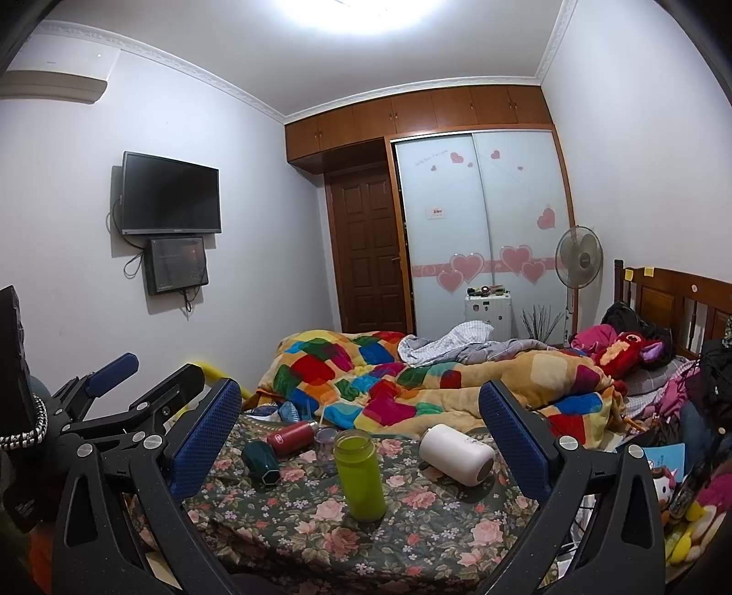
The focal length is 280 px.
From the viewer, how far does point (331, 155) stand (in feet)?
8.14

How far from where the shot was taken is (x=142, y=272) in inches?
43.80

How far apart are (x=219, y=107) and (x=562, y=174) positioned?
8.961 feet

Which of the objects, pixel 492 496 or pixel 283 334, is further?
pixel 283 334

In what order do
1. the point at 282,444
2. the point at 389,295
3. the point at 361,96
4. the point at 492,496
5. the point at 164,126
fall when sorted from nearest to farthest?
1. the point at 492,496
2. the point at 282,444
3. the point at 164,126
4. the point at 361,96
5. the point at 389,295

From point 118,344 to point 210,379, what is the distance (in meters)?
0.63

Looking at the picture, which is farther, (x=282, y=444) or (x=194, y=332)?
(x=194, y=332)

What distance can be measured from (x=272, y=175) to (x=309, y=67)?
1.01 m

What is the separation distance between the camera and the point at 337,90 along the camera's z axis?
6.479 feet

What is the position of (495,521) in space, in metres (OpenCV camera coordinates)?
(0.217, 0.343, 0.302)

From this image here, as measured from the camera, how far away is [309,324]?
2758 millimetres

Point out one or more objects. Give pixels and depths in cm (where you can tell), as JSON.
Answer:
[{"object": "white cup", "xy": [457, 453], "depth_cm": 40.9}, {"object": "dark teal cup", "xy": [260, 461], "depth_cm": 47.5}, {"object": "red bottle", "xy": [292, 436], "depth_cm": 57.3}, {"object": "clear glass", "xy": [326, 446]}, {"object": "green cup", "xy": [358, 475], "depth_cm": 33.8}]

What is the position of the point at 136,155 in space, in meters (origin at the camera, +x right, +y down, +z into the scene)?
(-1.092, -0.729, 0.932)

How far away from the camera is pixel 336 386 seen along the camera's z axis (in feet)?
3.35

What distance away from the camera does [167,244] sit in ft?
3.92

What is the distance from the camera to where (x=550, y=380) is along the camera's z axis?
2.206 feet

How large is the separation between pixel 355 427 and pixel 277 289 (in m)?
1.69

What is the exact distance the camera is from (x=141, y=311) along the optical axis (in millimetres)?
1099
